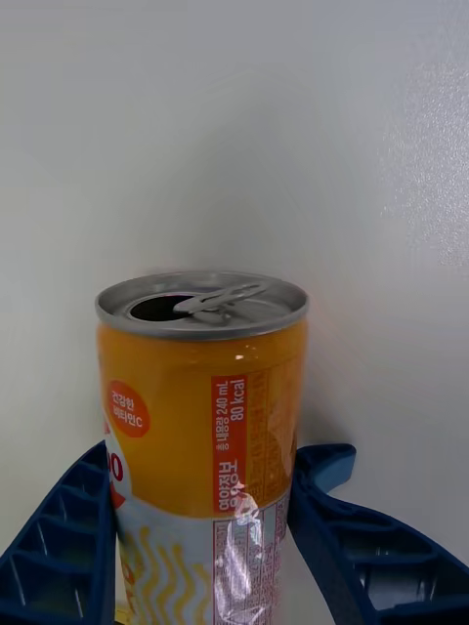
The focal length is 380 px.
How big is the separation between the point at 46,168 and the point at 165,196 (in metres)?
0.048

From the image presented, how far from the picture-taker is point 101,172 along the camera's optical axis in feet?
0.413

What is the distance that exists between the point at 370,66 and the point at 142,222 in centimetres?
7.8

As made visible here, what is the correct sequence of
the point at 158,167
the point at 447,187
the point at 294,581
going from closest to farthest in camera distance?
the point at 447,187 < the point at 158,167 < the point at 294,581

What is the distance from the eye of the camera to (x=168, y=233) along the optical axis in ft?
0.407

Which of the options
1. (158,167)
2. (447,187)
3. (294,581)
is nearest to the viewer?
(447,187)

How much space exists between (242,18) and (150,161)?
0.045 meters

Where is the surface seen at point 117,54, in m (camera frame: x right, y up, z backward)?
(-0.034, 0.077, -0.112)

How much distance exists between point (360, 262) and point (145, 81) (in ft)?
0.268

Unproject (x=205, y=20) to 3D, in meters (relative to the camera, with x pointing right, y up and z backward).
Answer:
(-0.007, 0.078, -0.101)

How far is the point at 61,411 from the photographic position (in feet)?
0.553

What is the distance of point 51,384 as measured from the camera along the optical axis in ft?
0.543

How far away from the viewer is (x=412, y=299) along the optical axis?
4.11 inches

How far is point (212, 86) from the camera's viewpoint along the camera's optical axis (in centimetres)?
10.6

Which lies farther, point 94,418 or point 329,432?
point 94,418

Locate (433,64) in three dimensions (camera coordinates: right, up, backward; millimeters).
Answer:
(46, 57, -87)

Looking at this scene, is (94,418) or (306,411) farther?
(94,418)

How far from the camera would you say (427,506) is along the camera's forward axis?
12.2cm

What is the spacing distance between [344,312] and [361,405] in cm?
3.1

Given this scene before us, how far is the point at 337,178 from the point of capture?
102 mm

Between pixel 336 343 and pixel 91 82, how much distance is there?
11.0cm

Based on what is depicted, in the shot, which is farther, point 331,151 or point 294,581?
point 294,581

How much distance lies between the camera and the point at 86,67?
11.7 centimetres
